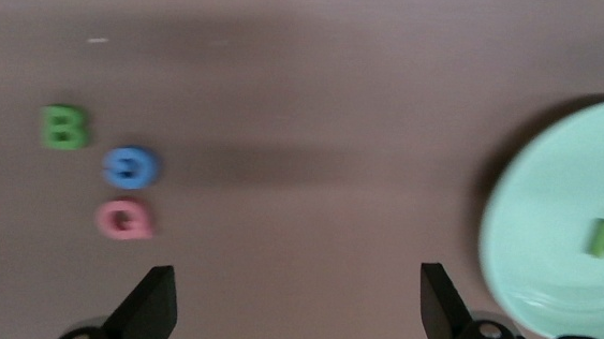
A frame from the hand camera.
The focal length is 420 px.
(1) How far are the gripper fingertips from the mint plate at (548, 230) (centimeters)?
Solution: 23.7
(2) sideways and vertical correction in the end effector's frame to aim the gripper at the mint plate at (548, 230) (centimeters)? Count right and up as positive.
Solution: 18.2, -4.2
